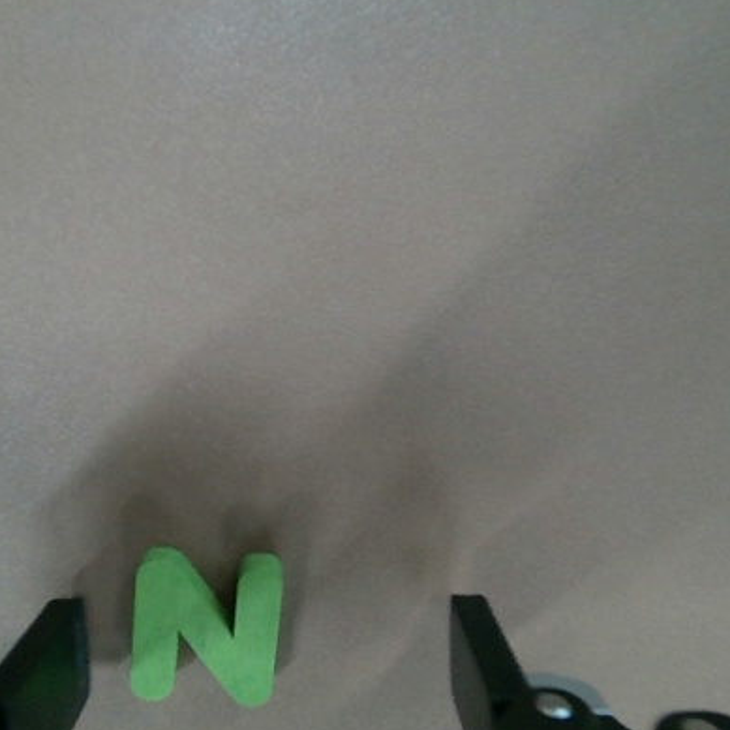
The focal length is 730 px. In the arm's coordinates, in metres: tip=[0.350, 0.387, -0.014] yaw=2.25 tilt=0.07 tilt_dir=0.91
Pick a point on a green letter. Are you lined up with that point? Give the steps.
Green letter: pixel (175, 603)
Going straight down, the gripper lands at: (268, 618)
Error right in the picture ≈ -0.017 m
Error up in the picture ≈ 0.014 m
Picture right, in the arm's axes = (cos(yaw), sin(yaw)) = (cos(2.25), sin(2.25)) = (-0.628, 0.778)
Picture up, in the arm's axes = (-sin(yaw), cos(yaw)) = (-0.778, -0.628)
Move = error right × picture right + error up × picture up = -0.017 × (-0.628, 0.778) + 0.014 × (-0.778, -0.628) = (0.000, -0.022) m
Target = tip + move = (0.350, 0.387) + (0.000, -0.022) = (0.350, 0.365) m
Length of the move = √(0.000² + (-0.022)²) = 0.022 m
Lined up (within 0.02 m)? 0.022 ≥ 0.02, so no
